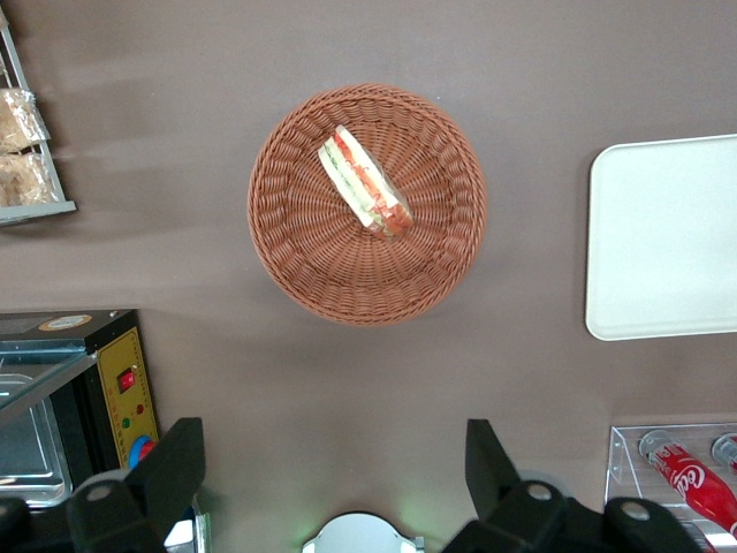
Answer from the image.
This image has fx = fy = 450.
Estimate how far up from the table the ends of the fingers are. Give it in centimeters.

46

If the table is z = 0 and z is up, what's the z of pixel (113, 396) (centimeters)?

9

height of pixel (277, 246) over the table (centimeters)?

3

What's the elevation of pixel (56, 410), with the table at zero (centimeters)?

13

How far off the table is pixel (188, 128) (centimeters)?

0

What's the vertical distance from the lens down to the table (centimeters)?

61

